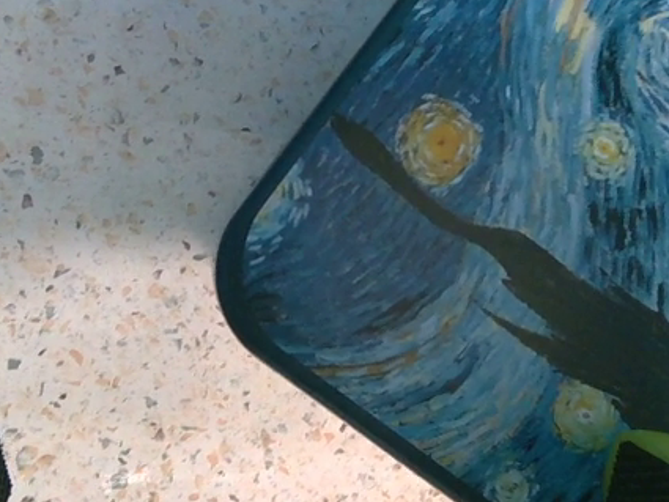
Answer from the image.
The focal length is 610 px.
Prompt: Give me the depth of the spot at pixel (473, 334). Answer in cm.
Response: 9.3 cm

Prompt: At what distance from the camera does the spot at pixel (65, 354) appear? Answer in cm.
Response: 14.8 cm

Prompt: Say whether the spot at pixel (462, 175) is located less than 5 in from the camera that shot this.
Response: yep

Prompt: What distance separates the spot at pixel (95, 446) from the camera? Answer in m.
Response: 0.149 m

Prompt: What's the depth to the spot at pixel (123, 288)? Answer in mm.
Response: 151 mm

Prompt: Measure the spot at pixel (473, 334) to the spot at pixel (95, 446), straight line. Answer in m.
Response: 0.104 m

